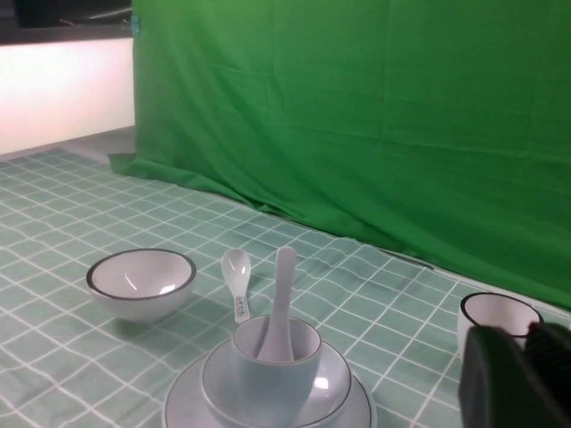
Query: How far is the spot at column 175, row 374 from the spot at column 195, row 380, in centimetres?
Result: 3.8 centimetres
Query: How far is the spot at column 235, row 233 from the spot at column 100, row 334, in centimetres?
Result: 27.6 centimetres
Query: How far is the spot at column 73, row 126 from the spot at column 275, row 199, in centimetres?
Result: 143.1 centimetres
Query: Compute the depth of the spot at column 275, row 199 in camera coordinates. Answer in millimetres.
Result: 885 millimetres
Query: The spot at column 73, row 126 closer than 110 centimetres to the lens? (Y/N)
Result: N
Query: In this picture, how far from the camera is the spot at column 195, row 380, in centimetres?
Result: 49.2 centimetres
